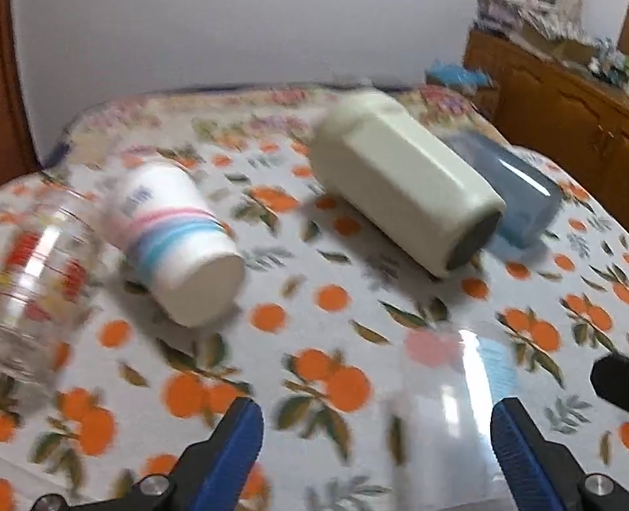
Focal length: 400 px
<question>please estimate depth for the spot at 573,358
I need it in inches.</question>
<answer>8.5</answer>
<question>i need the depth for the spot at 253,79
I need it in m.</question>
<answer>2.000</answer>
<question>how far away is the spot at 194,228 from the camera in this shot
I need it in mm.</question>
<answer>207</answer>
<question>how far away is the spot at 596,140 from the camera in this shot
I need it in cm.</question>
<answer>124.0</answer>
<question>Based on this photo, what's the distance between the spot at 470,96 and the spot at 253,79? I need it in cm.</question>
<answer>112.1</answer>
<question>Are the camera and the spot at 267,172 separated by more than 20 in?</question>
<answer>no</answer>
